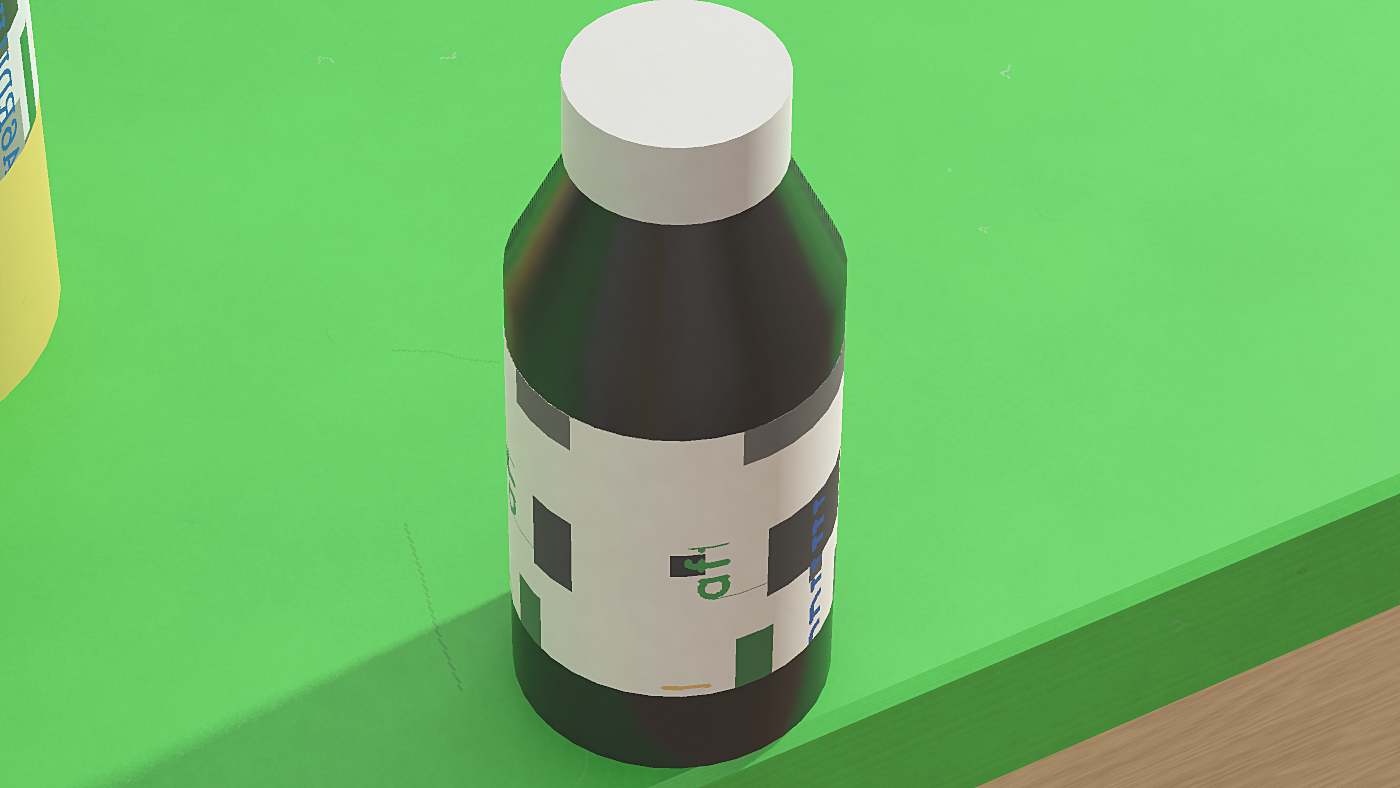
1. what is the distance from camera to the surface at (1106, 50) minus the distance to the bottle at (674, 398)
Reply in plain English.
The depth of the surface at (1106, 50) exceeds that of the bottle at (674, 398) by 16.6 cm.
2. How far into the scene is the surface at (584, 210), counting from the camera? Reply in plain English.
In camera coordinates, the surface at (584, 210) has a depth of 61.1 cm.
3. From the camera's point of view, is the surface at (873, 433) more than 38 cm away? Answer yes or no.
yes
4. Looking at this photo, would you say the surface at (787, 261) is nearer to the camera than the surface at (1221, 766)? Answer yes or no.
yes
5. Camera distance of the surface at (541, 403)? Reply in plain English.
The surface at (541, 403) has a depth from the camera of 62.7 cm.
